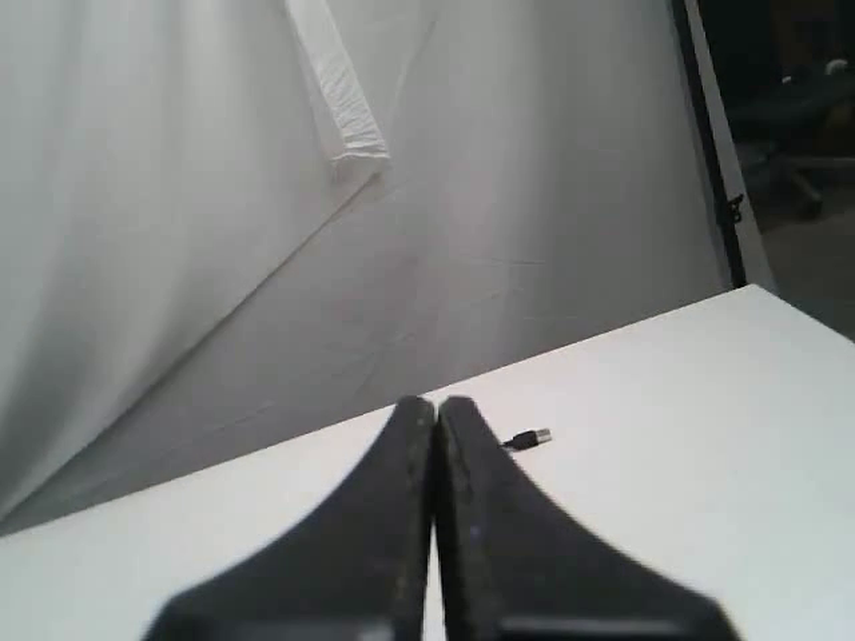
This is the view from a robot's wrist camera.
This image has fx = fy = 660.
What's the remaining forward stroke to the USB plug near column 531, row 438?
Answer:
~35 centimetres.
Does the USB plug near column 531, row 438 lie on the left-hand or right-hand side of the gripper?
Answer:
Right.
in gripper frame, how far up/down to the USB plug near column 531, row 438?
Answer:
22 centimetres down.
